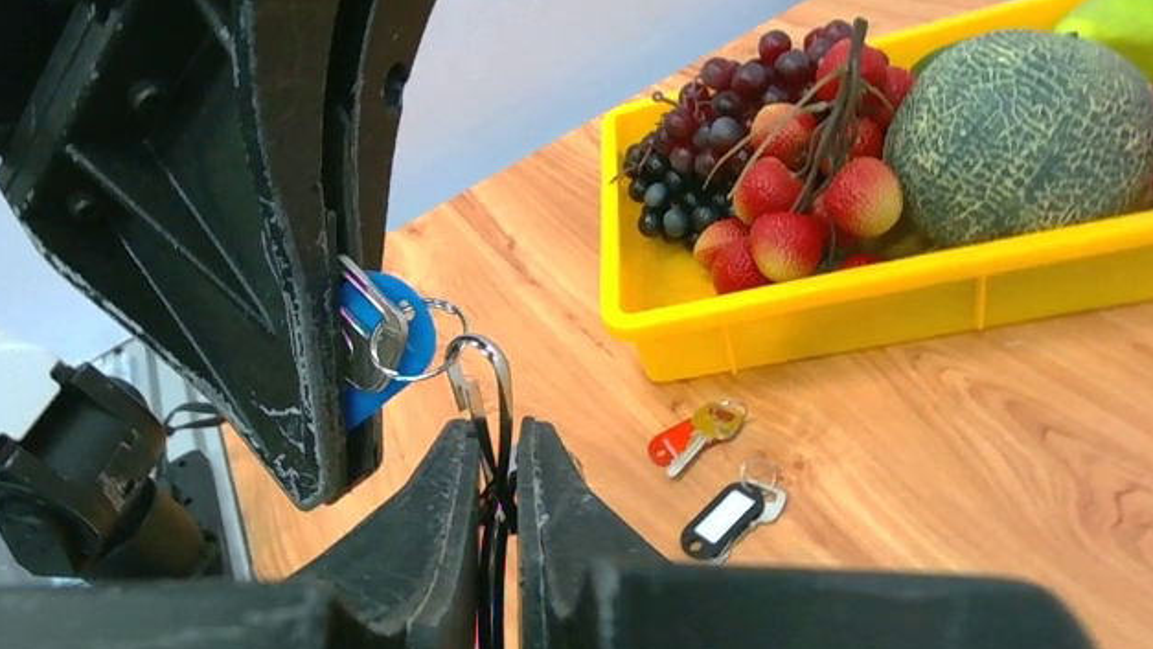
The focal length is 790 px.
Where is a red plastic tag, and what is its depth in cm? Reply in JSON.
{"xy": [673, 444], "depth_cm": 42.6}
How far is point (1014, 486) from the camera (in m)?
0.347
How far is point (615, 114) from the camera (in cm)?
58.5
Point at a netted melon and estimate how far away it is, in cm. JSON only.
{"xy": [1025, 129], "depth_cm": 35.5}
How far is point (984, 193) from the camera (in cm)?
37.1
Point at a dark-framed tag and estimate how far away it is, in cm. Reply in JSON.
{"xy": [730, 512], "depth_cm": 38.2}
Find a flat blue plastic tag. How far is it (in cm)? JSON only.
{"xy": [422, 335], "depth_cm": 14.2}
